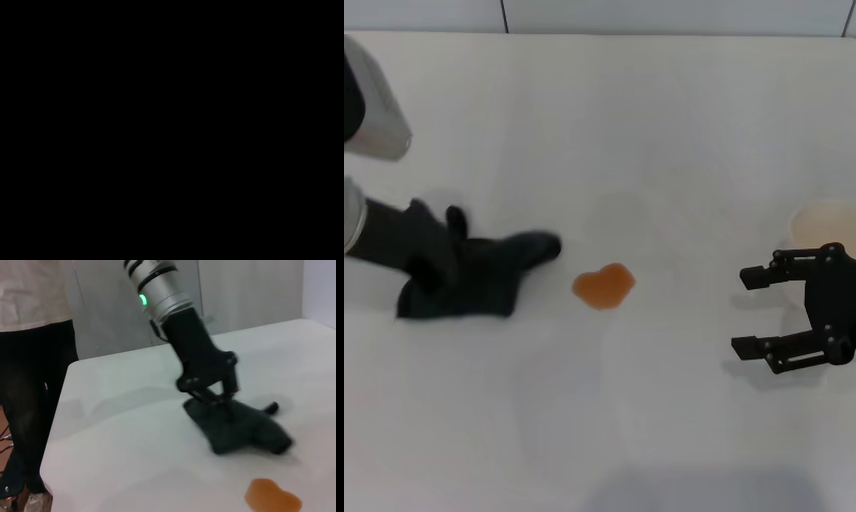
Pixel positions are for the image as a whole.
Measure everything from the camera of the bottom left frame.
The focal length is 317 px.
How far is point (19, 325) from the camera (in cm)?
104.6
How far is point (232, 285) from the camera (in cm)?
149.5
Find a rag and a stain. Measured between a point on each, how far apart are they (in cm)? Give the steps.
Rag: at (242, 430), depth ≈ 37.1 cm
Stain: at (273, 495), depth ≈ 32.0 cm
Difference across the image ≈ 6.1 cm
Depth difference = 37.1 - 32.0 = 5.1 cm
Straight-line distance = √(difference across the image² + depth difference²) = √(6.1² + 5.1²) = 8.0 cm
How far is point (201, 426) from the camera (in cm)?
40.3
